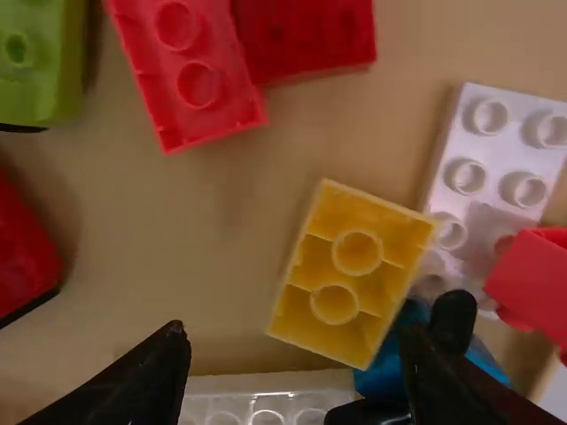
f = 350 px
A curtain drawn across the picture starting from the left side would cover which first, the white brick at x=487, y=158 or the yellow brick at x=356, y=253? the yellow brick
If you slide a sheet of paper up over the printed photo from its bottom edge, which of the yellow brick at x=356, y=253 or the white brick at x=487, y=158 gets hidden first? the yellow brick
Suppose the image is mirrored top-to-bottom; is the white brick at x=487, y=158 then positioned higher in it than the yellow brick at x=356, y=253? no
From the camera's view, does putting your hand on the left side of the white brick at x=487, y=158 and pushing move the white brick at x=487, y=158 toward the yellow brick at x=356, y=253? no
